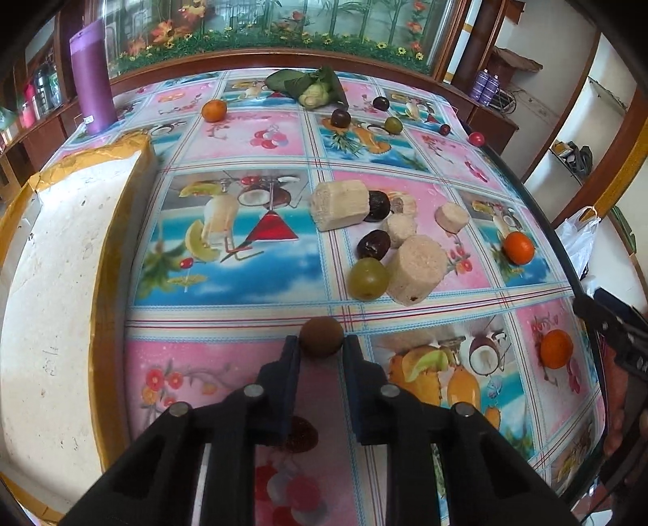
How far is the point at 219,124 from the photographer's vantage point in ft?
0.79

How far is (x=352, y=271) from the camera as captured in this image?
5.54 inches

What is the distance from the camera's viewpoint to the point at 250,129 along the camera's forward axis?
0.24 metres

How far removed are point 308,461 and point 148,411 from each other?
0.09 metres

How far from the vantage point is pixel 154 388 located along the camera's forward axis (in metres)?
0.10

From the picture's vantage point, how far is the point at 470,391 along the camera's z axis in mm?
125

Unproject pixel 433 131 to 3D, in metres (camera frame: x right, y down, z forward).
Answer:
(0.190, -0.247, 0.332)

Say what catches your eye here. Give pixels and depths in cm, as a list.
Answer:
- brown fruit (321, 339): 11.5 cm
- table (251, 134): 23.1 cm

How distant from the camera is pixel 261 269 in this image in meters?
0.15

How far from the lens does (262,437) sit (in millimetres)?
63

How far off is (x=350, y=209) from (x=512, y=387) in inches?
6.94

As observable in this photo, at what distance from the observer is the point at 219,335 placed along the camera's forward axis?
0.406 feet

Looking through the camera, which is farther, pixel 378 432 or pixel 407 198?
pixel 407 198

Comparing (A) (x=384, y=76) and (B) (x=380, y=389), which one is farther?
(A) (x=384, y=76)

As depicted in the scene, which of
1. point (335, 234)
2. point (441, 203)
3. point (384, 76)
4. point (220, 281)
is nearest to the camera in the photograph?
point (220, 281)

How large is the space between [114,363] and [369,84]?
1.738ft

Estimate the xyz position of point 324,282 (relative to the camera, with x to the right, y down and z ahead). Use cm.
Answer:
(0.2, 0.2, 15.1)

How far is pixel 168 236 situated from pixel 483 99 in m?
1.53
